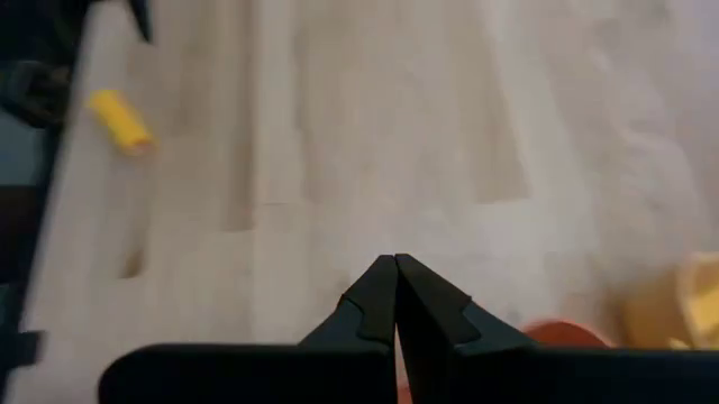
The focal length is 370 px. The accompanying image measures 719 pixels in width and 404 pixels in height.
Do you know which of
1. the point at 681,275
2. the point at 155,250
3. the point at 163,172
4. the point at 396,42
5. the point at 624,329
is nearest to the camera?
the point at 681,275

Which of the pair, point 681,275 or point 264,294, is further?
point 264,294

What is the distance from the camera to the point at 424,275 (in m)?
0.09

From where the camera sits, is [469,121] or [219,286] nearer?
[219,286]

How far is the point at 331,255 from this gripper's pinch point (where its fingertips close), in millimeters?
187

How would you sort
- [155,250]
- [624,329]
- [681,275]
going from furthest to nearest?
[155,250], [624,329], [681,275]

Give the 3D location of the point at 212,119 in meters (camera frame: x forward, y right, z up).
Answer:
(0.340, -0.140, 0.080)

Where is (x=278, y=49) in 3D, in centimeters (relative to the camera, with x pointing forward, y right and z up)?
(36.4, -8.4, 15.6)

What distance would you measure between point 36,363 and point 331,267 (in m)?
0.23

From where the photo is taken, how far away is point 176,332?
276 millimetres

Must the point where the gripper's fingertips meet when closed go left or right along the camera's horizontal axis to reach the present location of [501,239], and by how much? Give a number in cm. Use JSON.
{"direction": "right", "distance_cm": 10.1}

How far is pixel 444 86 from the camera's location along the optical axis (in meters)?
0.34

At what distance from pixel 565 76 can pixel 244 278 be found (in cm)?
34.1

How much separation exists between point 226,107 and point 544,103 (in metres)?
0.30

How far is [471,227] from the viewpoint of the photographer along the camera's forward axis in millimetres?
295

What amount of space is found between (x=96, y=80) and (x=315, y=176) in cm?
25.2

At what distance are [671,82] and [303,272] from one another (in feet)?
1.23

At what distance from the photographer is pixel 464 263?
0.28 m

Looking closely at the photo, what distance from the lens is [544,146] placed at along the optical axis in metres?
0.32

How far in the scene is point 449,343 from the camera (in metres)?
0.06

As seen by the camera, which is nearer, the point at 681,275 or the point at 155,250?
the point at 681,275

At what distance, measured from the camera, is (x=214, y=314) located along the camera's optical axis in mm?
280

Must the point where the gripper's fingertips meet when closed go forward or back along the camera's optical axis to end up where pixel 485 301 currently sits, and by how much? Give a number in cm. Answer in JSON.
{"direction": "forward", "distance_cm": 16.6}

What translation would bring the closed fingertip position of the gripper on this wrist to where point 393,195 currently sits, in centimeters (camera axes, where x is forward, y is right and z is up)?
(19.8, 1.6, 2.6)

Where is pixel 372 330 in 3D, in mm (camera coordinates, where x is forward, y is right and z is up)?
(61, 2, -21)

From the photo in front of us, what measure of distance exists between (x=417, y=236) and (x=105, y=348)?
0.26 m

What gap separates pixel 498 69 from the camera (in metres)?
0.34
